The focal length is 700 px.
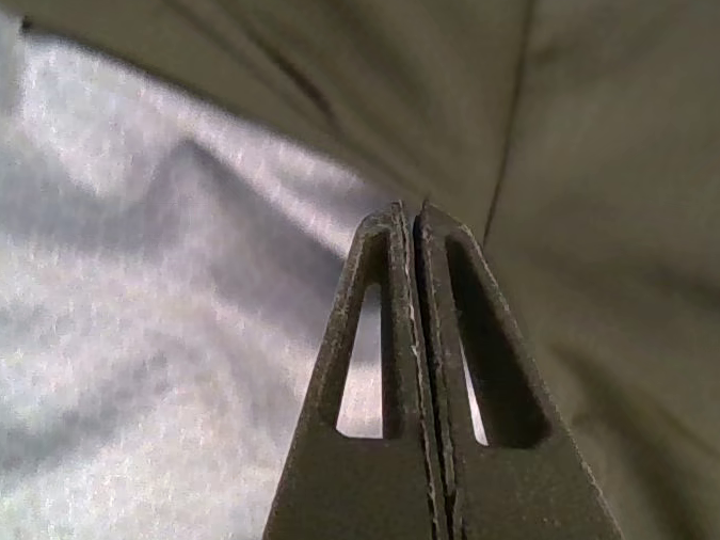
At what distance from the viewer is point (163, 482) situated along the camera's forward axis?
237 millimetres

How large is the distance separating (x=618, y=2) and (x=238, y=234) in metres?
0.167

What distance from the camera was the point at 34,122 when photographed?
0.622 ft

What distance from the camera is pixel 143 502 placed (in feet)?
0.779

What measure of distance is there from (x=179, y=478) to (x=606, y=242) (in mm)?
175

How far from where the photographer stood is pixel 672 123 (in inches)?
10.50

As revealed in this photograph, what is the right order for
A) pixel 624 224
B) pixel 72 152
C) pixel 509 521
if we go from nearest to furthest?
1. pixel 509 521
2. pixel 72 152
3. pixel 624 224

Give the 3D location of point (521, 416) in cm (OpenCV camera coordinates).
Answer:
(2.1, 1.9, 9.0)

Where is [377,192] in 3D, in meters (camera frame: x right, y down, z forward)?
(0.005, -0.024, 0.214)

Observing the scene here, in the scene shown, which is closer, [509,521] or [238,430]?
[509,521]

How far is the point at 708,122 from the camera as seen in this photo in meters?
0.274

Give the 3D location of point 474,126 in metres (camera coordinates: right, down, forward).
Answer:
(0.037, -0.046, 0.220)

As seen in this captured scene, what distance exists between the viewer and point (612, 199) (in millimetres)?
257

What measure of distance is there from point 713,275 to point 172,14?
0.228 meters

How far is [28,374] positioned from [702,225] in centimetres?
25.4

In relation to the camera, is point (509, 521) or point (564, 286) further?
point (564, 286)

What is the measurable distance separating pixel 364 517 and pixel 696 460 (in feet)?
0.751

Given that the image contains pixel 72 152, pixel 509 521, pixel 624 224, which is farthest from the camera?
pixel 624 224

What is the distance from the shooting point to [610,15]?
0.831 ft

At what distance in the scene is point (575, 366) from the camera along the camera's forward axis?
0.247 metres

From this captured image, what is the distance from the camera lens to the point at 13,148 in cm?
19.1

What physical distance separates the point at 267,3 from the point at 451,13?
6.1cm
